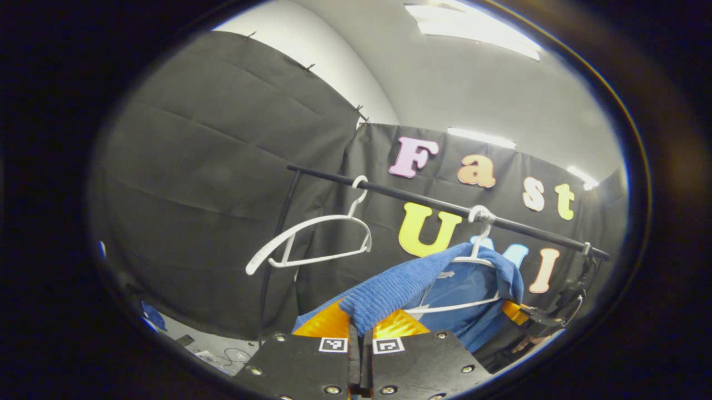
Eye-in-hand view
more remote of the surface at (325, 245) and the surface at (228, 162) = the surface at (325, 245)
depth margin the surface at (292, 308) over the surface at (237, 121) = 41.2 cm
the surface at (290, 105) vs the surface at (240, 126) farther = the surface at (290, 105)
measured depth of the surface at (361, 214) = 104.9 cm
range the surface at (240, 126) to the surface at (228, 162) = 21.1 cm
